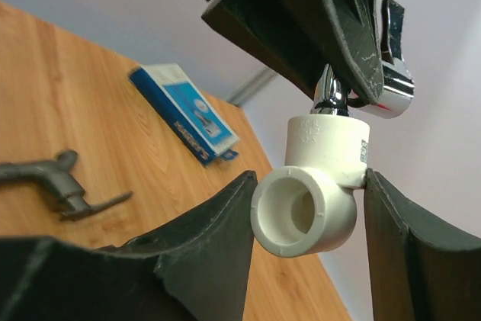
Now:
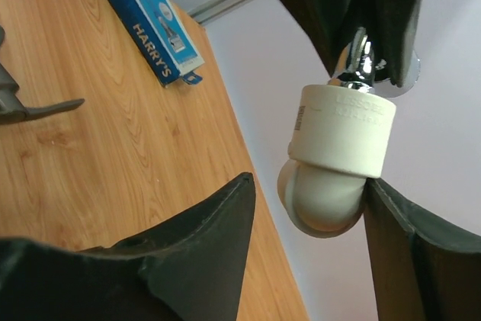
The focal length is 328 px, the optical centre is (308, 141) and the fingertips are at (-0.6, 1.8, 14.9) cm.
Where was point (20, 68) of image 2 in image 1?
[90, 177]
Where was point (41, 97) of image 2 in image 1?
[105, 196]
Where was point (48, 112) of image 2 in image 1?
[106, 206]
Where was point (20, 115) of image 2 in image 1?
[86, 212]
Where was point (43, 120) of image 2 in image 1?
[105, 212]
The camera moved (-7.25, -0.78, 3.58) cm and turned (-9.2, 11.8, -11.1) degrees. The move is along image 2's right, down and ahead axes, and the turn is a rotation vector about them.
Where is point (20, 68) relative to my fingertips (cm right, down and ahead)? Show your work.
Same point in image 1: (90, 177)
Lens distortion: small
Without the rotation = (90, 177) rotated by (9.2, -11.8, 11.1) degrees = (-24, 68)
Parallax in x = -24 - 20 = -44 px
Pixels from centre = -24 - 308 = -332 px
Depth = (focal length · move right - pixels from centre · move ahead) / parallax = (328 · (-7.25) - (-332) · 3.58) / (-44) = (-2378 - (-1188.56)) / (-44) = -1189.44 / (-44) = 27.0 cm
Right of the camera ≈ -24.0 cm
Down from the camera ≈ -6.1 cm
From the fingertips = (right, down, depth) - fingertips = (-24.0, -6.1, 27.0) - (-0.6, 1.8, 14.9) = (-23.4, -7.9, 12.1) cm
Between the fingers? no
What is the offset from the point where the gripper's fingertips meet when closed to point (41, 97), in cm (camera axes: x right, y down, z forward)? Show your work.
Same point in image 1: (105, 196)
Lens distortion: small
Without the rotation = (105, 196) rotated by (9.2, -11.8, 11.1) degrees = (-5, 94)
Parallax in x = -5 - 41 = -46 px
Pixels from centre = -5 - 308 = -313 px
Depth = (focal length · move right - pixels from centre · move ahead) / parallax = (328 · (-7.25) - (-313) · 3.58) / (-46) = (-2378 - (-1120.54)) / (-46) = -1257.46 / (-46) = 27.3 cm
Right of the camera ≈ -22.5 cm
Down from the camera ≈ -3.7 cm
From the fingertips = (right, down, depth) - fingertips = (-22.5, -3.7, 27.3) - (-0.6, 1.8, 14.9) = (-21.9, -5.5, 12.4) cm
Between the fingers? no
